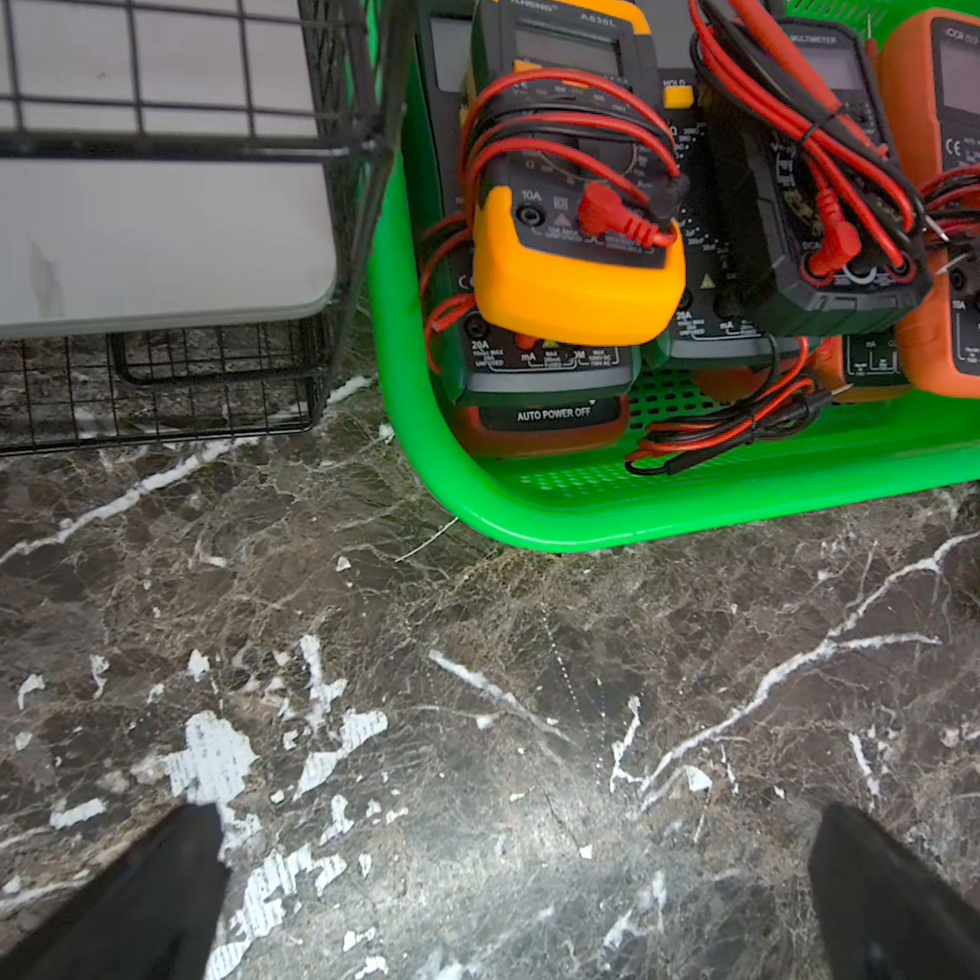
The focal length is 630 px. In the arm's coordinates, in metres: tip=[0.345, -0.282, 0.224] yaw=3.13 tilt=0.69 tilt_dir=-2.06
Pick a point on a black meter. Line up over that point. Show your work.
Black meter: pixel (803, 217)
Going straight down, the gripper lands at: (356, 664)
Error right in the picture ~ 0.139 m
Error up in the picture ~ 0.158 m
Picture right, in the arm's axes = (cos(yaw), sin(yaw)) = (cos(3.13), sin(3.13)) = (-1.000, 0.012)
Picture up, in the arm's axes = (-sin(yaw), cos(yaw)) = (-0.012, -1.000)
Move = error right * picture right + error up * picture up = 0.139 * (-1.000, 0.012) + 0.158 * (-0.012, -1.000) = (-0.141, -0.156) m
Target = tip + move = (0.345, -0.282) + (-0.141, -0.156) = (0.204, -0.438) m
Length of the move = sqrt((-0.141)**2 + (-0.156)**2) = 0.210 m
Lined up to begin with (within 0.02 m)? 0.210 >= 0.02, so no
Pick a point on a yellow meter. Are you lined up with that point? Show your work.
Yellow meter: pixel (573, 286)
Going straight down, the gripper lands at: (356, 664)
Error right in the picture ~ 0.043 m
Error up in the picture ~ 0.116 m
Picture right, in the arm's axes = (cos(yaw), sin(yaw)) = (cos(3.13), sin(3.13)) = (-1.000, 0.012)
Picture up, in the arm's axes = (-sin(yaw), cos(yaw)) = (-0.012, -1.000)
Move = error right * picture right + error up * picture up = 0.043 * (-1.000, 0.012) + 0.116 * (-0.012, -1.000) = (-0.044, -0.115) m
Target = tip + move = (0.345, -0.282) + (-0.044, -0.115) = (0.301, -0.397) m
Length of the move = sqrt((-0.044)**2 + (-0.115)**2) = 0.123 m
Lined up (within 0.02 m)? 0.123 >= 0.02, so no
